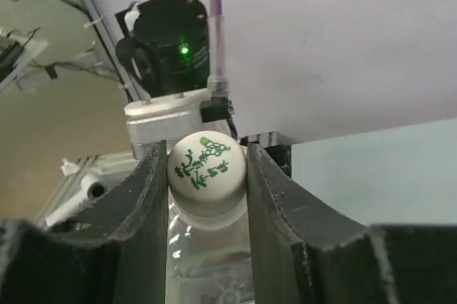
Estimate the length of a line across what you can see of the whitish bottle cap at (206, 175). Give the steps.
Real span ≈ 3.7 cm
Opposite edges: (206, 131), (206, 228)
Apparent span = 228 − 131 = 97 px
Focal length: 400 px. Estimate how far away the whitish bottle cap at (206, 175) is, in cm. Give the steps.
Depth = focal length × real span ÷ apparent span = 400 × 3.7 ÷ 97 = 15.3 cm
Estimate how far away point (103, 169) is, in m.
1.055
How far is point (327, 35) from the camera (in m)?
0.796
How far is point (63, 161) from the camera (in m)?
1.110
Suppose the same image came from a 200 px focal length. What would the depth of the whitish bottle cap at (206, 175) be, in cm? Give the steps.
Depth = focal length × real span ÷ apparent span = 200 × 3.7 ÷ 97 = 7.6 cm
